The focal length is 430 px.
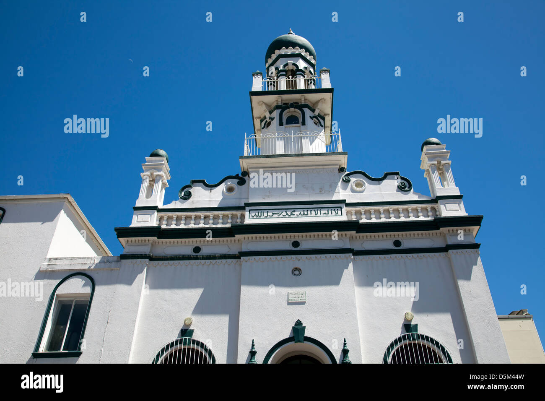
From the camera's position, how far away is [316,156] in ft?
54.6

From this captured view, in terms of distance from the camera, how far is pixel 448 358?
1283cm

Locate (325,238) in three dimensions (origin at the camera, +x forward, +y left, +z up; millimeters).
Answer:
(15055, -1828, -1332)

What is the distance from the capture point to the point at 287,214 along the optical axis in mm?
15578

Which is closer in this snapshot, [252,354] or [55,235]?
[252,354]

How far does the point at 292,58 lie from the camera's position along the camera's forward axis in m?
22.5

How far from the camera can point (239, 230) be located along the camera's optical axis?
15008 mm

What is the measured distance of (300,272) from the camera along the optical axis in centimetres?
1445

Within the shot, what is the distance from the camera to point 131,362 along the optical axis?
13148mm

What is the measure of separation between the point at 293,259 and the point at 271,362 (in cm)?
341

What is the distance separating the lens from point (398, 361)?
13.0m

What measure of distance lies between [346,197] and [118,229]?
8315mm

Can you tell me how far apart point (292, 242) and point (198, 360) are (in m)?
4.88

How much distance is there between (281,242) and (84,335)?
694cm

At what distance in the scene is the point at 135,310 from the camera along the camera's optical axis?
13898 mm

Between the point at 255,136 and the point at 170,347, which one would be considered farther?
the point at 255,136

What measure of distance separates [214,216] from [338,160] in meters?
5.21

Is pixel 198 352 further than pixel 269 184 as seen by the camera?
No

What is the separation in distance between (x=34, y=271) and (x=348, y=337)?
35.0ft

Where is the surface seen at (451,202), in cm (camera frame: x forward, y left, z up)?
(1536, -635, -8)
